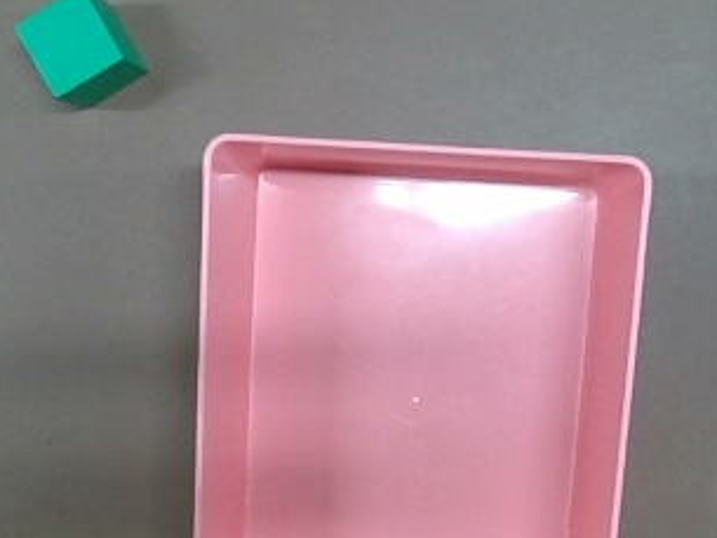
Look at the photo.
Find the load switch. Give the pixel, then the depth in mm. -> I'd need a view that shows the load switch, and this one doesn't.
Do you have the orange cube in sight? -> no
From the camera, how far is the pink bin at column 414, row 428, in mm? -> about 606 millimetres
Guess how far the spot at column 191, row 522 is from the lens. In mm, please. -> about 622 millimetres
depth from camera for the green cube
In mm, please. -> about 565 millimetres
